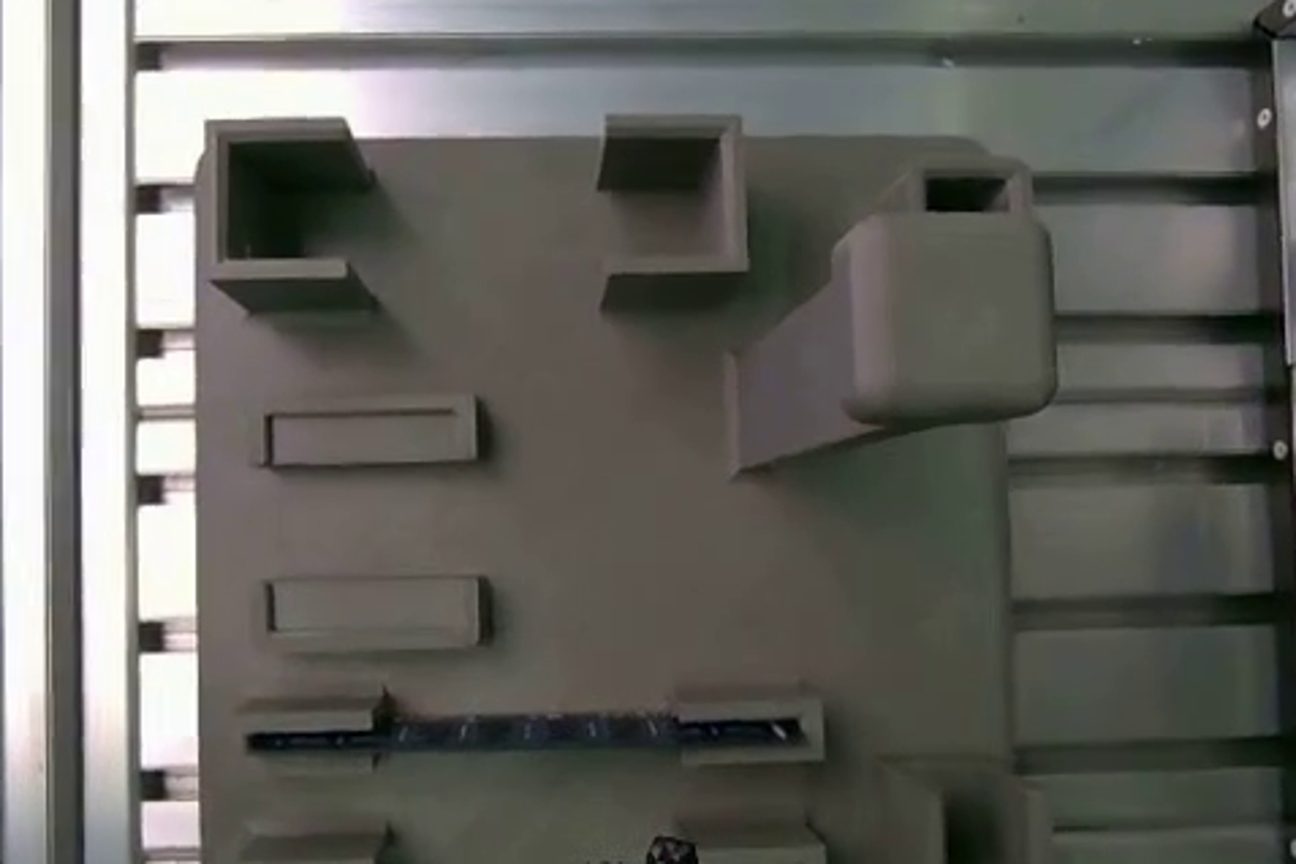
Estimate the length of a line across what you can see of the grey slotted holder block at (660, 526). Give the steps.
Actual size ≈ 21.6 cm
Edges: (199, 532), (1006, 522)
Size in the image = sqrt((1006 - 199)^2 + (532 - 522)^2) = 807 px
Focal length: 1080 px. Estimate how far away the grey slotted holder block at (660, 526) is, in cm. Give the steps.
Distance from the camera = focal length * actual size / size in the image = 1080 * 21.6 / 807 = 28.9 cm
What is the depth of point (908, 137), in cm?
29.4
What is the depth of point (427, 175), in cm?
28.9
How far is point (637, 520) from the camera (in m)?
0.287
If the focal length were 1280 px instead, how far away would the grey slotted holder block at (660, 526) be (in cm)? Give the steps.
Distance from the camera = focal length * actual size / size in the image = 1280 * 21.6 / 807 = 34.3 cm
